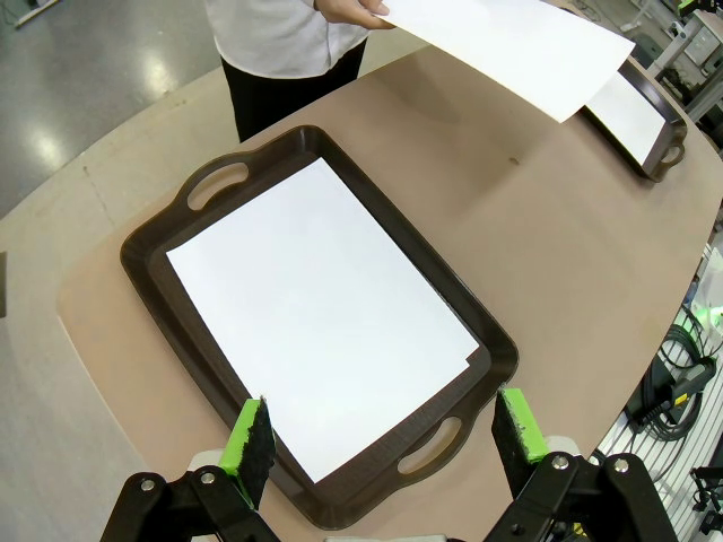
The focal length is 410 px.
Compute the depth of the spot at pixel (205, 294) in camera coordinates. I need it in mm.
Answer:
423 millimeters
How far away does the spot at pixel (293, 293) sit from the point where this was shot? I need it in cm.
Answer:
43.9 centimeters
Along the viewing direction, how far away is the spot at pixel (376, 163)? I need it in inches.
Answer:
19.8 inches
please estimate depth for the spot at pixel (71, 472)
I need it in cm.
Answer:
99.4 centimeters
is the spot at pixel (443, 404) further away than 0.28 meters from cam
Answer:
yes
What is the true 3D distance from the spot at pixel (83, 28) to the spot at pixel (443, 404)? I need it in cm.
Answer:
246.0 centimeters
